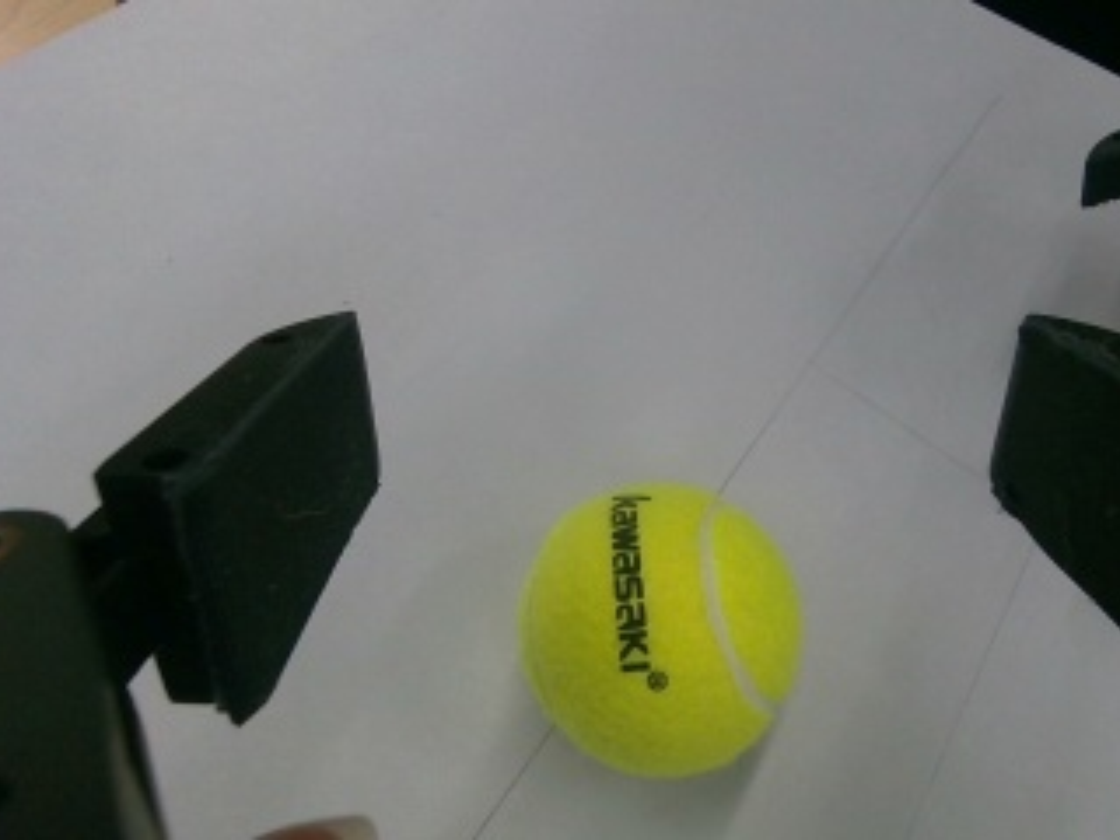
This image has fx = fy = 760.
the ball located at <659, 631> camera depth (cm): 15.1
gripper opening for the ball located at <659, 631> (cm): 6.1
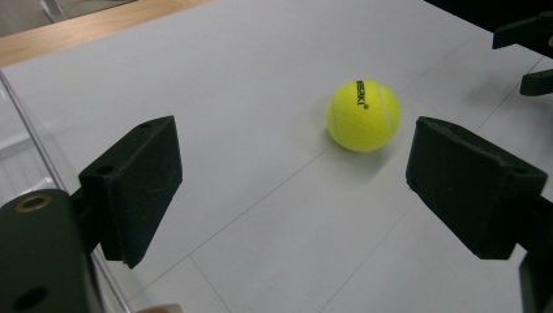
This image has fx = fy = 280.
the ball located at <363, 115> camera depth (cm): 23.6
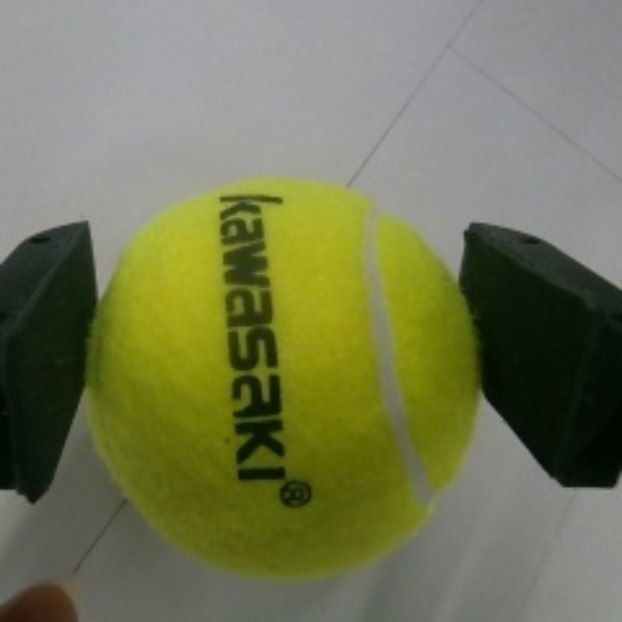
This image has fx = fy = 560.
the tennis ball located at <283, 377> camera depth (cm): 6.3
